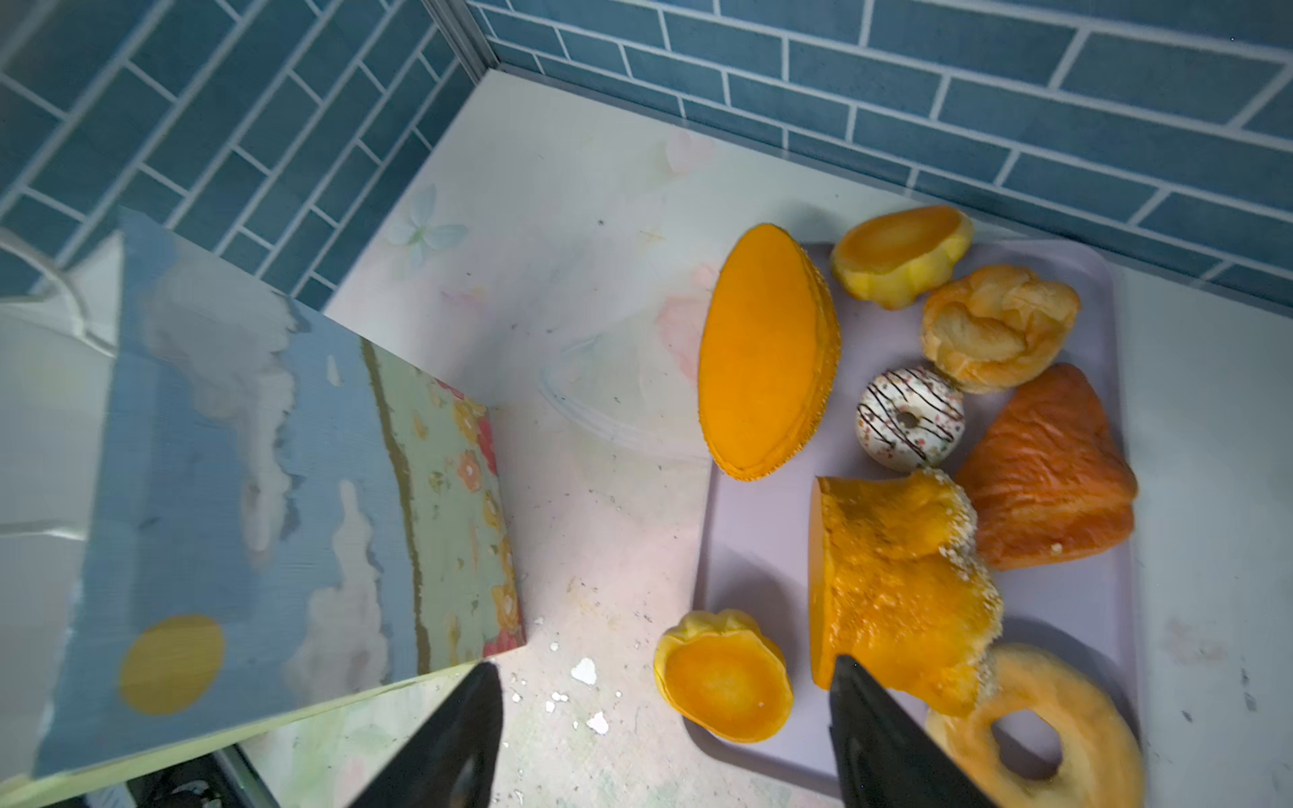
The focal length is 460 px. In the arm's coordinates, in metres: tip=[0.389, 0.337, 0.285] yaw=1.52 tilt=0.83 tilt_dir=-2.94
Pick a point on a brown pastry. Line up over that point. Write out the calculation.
Brown pastry: pixel (1048, 481)
Spot straight below the gripper: (740, 617)
Gap right in the image ≈ 0.188 m
Gap up in the image ≈ 0.074 m
Image right, in the arm's axes = (cos(yaw), sin(yaw)) = (cos(1.52), sin(1.52)) = (0.051, 0.999)
Image up, in the arm's axes = (-sin(yaw), cos(yaw)) = (-0.999, 0.051)
Move = gap right · image right + gap up · image up = 0.188 · (0.051, 0.999) + 0.074 · (-0.999, 0.051) = (-0.064, 0.192) m
New position = tip + move = (0.389, 0.337) + (-0.064, 0.192) = (0.325, 0.529) m
Distance to move = √((-0.064)² + 0.192²) = 0.202 m
Lined up to begin with (within 0.02 m)? 0.202 ≥ 0.02, so no
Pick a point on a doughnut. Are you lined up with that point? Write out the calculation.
Doughnut: pixel (913, 405)
Spot straight below the gripper: (740, 617)
Gap right in the image ≈ 0.127 m
Gap up in the image ≈ 0.130 m
Image right, in the arm's axes = (cos(yaw), sin(yaw)) = (cos(1.52), sin(1.52)) = (0.051, 0.999)
Image up, in the arm's axes = (-sin(yaw), cos(yaw)) = (-0.999, 0.051)
Move = gap right · image right + gap up · image up = 0.127 · (0.051, 0.999) + 0.130 · (-0.999, 0.051) = (-0.123, 0.134) m
New position = tip + move = (0.389, 0.337) + (-0.123, 0.134) = (0.266, 0.471) m
Distance to move = √((-0.123)² + 0.134²) = 0.182 m
Lined up (within 0.02 m)? 0.182 ≥ 0.02, so no
